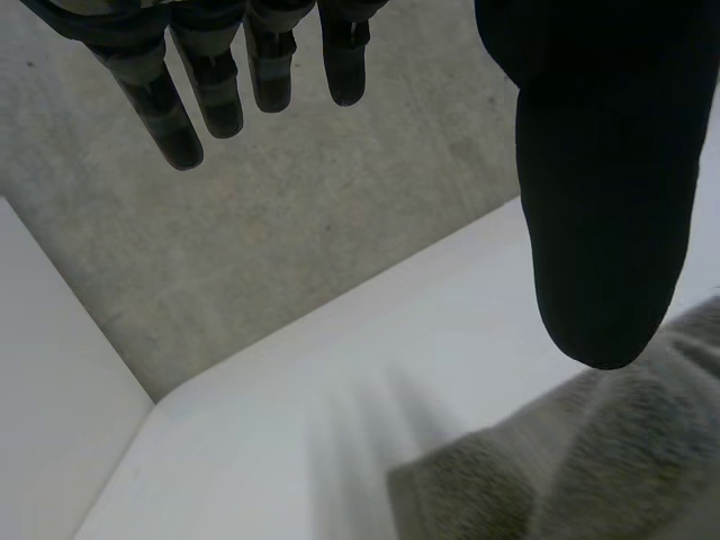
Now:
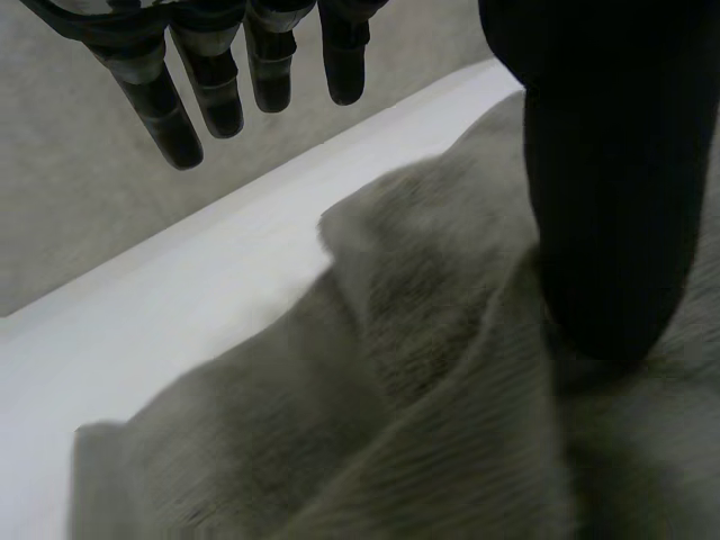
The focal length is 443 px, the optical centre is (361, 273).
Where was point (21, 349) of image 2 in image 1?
[376, 321]
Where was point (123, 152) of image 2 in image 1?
[440, 155]
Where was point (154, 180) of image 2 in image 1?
[462, 180]
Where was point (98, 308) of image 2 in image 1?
[435, 292]
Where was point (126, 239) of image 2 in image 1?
[434, 233]
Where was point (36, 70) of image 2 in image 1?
[384, 89]
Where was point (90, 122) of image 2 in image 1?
[418, 129]
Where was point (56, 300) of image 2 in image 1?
[387, 283]
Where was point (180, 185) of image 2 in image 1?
[483, 184]
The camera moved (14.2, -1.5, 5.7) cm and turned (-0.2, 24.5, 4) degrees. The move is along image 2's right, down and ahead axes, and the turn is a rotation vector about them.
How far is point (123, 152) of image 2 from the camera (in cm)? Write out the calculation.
Match in image 1: (440, 155)
Lens distortion: small
With the camera's turn undone = (440, 155) rotated by (0.2, -24.5, -4) degrees = (239, 152)
Parallax in x = 239 - 123 = 116 px
Pixels from centre = 239 - 361 = -122 px
Depth = (focal length × move right - pixels from centre × move ahead) / parallax = (443 × 14.2 - (-122) × 5.7) / 116 = (6290.6 - (-695.4)) / 116 = 6986 / 116 = 60.2 cm
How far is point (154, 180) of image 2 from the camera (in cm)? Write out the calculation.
Match in image 1: (462, 180)
Lens distortion: small
With the camera's turn undone = (462, 180) rotated by (0.2, -24.5, -4) degrees = (263, 178)
Parallax in x = 263 - 154 = 109 px
Pixels from centre = 263 - 361 = -98 px
Depth = (focal length × move right - pixels from centre × move ahead) / parallax = (443 × 14.2 - (-98) × 5.7) / 109 = (6290.6 - (-558.6)) / 109 = 6849.2 / 109 = 62.8 cm
